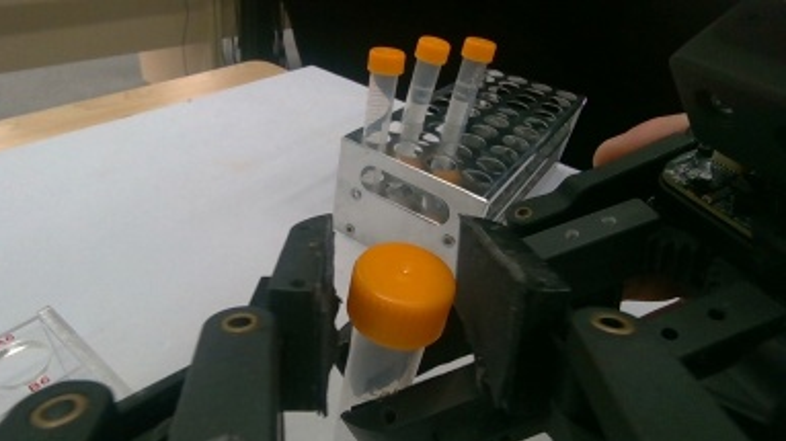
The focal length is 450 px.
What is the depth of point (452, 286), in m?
0.09
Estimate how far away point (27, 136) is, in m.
0.41
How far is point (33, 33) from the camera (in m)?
1.30
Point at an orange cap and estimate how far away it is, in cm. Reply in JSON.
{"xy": [401, 294], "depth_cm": 8.3}
